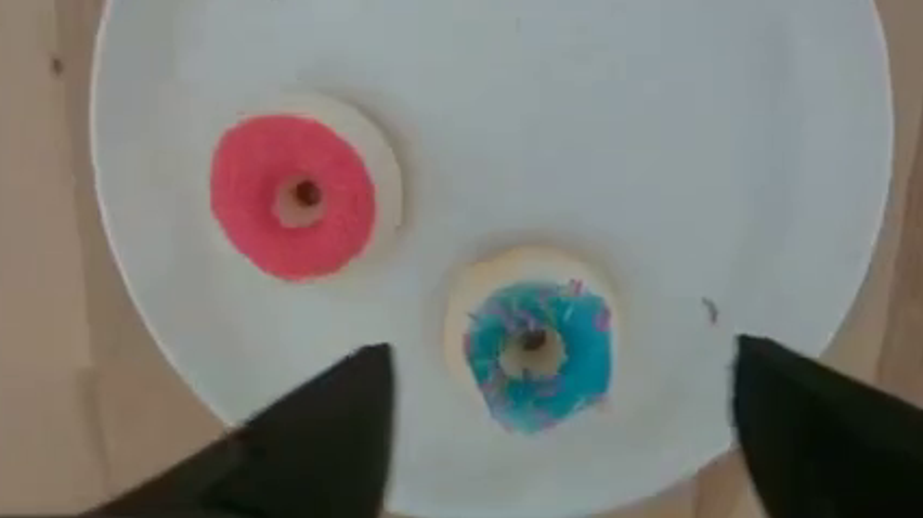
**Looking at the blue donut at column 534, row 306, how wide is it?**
~1.5 inches

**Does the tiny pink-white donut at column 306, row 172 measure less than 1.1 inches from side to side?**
no

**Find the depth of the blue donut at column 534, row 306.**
~7.2 inches

